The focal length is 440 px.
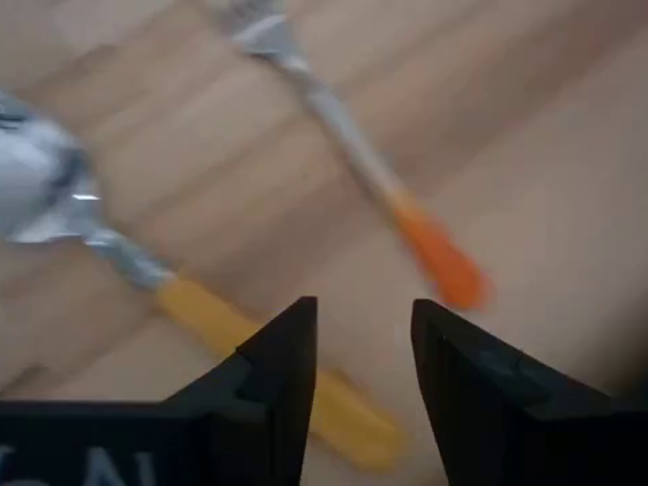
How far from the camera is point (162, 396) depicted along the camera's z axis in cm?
14.8

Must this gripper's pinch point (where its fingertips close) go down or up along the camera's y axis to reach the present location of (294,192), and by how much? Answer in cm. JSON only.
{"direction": "up", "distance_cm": 3.9}

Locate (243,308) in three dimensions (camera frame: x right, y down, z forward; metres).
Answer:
(-0.028, 0.023, 0.155)

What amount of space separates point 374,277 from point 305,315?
0.236 ft

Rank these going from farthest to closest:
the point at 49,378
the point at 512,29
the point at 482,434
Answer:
the point at 512,29 > the point at 49,378 > the point at 482,434

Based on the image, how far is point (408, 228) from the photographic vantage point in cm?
16.3

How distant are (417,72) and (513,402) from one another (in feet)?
0.489

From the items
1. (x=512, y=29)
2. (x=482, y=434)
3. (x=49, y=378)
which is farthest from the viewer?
(x=512, y=29)

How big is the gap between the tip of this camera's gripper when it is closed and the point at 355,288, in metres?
0.051

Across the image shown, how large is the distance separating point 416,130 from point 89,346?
5.60 inches

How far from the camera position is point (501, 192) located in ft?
0.562

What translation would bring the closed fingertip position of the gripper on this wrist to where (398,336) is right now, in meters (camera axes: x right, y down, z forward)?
(0.015, 0.014, 0.050)

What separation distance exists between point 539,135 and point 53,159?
0.180 meters

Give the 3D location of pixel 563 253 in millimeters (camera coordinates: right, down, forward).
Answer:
(94, 4, 169)

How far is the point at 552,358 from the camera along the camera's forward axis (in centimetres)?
16.1

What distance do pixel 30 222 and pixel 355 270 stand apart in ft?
0.364

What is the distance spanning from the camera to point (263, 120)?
0.166 metres

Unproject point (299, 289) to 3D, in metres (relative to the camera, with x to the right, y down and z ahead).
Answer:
(-0.009, 0.017, 0.158)

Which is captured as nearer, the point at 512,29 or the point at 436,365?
the point at 436,365

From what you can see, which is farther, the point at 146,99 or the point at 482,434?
the point at 146,99

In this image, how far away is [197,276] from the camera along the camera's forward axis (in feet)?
0.508

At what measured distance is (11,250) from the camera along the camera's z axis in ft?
0.492

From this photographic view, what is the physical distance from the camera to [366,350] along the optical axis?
157mm

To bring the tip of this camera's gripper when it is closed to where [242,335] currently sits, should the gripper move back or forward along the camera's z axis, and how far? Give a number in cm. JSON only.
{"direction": "forward", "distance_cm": 3.9}

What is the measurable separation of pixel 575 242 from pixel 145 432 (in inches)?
7.04

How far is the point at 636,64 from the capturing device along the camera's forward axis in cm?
19.1

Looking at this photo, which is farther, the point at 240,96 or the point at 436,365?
the point at 240,96
